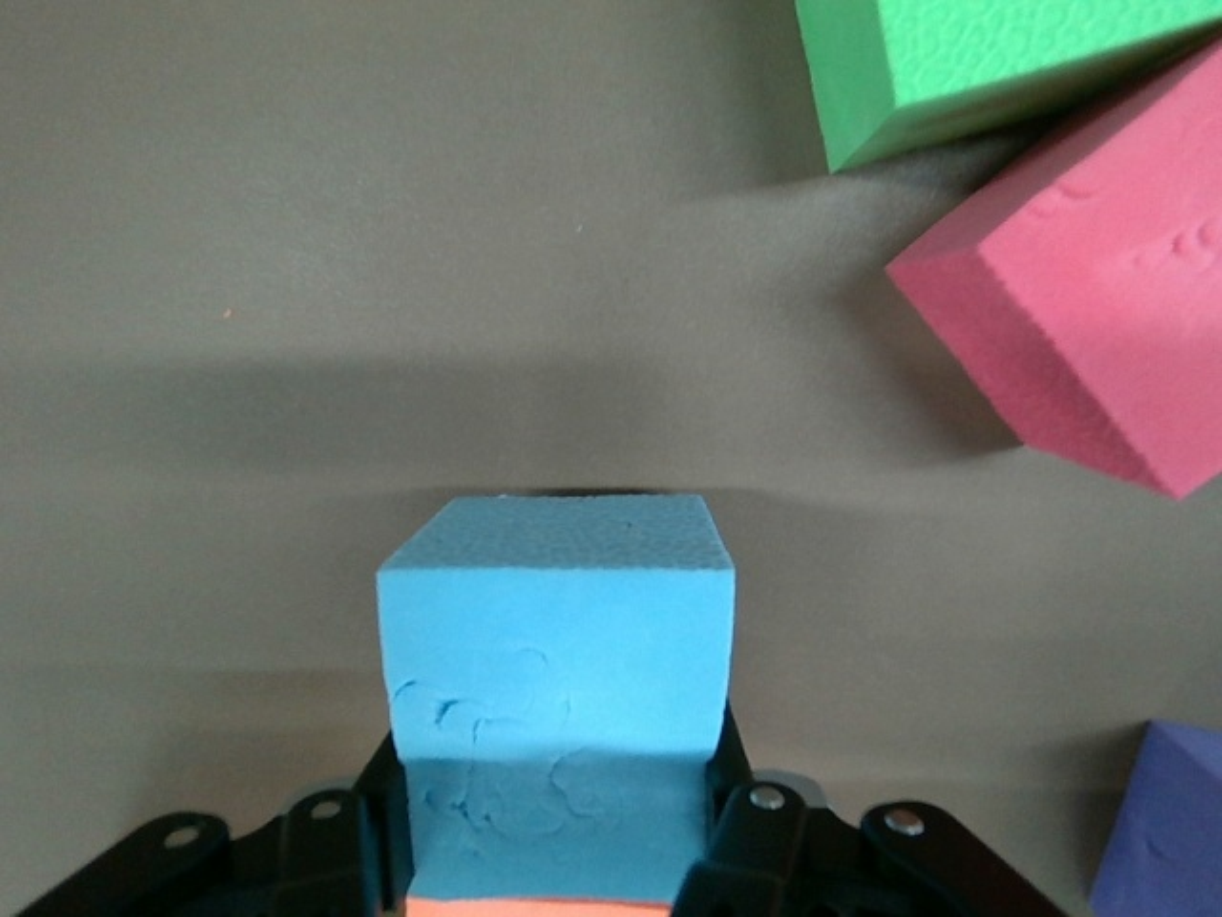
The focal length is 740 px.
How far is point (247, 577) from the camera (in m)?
0.22
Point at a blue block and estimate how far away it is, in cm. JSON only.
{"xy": [558, 629], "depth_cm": 12.2}
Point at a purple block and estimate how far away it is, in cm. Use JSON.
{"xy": [1159, 870], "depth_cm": 18.8}
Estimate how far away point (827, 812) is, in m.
0.12
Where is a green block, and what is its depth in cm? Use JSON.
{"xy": [909, 75], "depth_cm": 12.1}
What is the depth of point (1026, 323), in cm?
13.3
